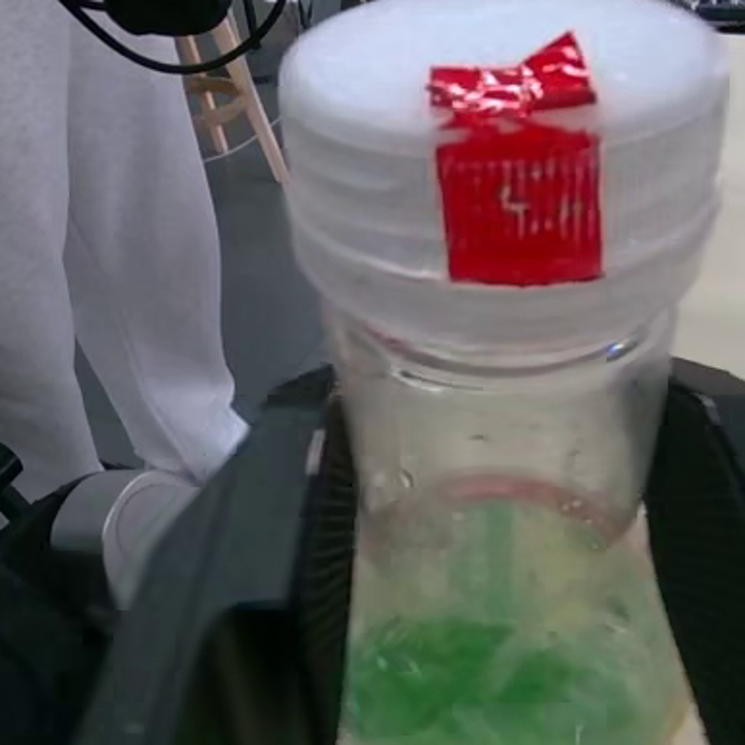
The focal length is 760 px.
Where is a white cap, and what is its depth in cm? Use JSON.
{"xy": [364, 129], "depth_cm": 5.8}
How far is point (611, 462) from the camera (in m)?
0.08
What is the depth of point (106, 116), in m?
0.71
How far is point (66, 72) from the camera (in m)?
0.65
